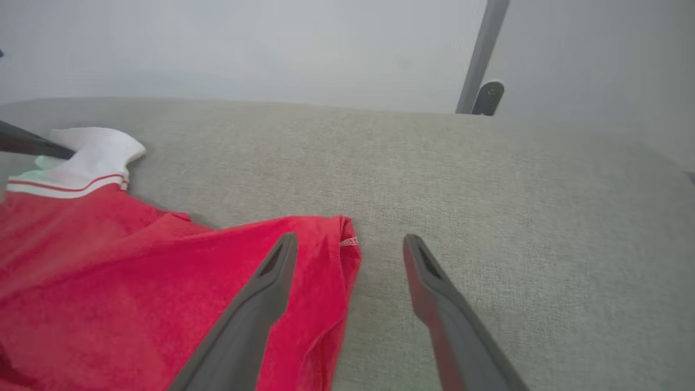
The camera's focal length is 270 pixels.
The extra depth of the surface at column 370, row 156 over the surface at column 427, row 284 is 19.6 centimeters.
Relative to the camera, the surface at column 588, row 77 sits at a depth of 47.4 centimeters.
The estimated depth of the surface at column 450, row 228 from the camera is 22.1 centimeters.
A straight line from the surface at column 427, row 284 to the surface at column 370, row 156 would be 20.7 centimeters long.
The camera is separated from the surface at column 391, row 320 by 18.3 centimeters.
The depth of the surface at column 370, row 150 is 28.3 centimeters.
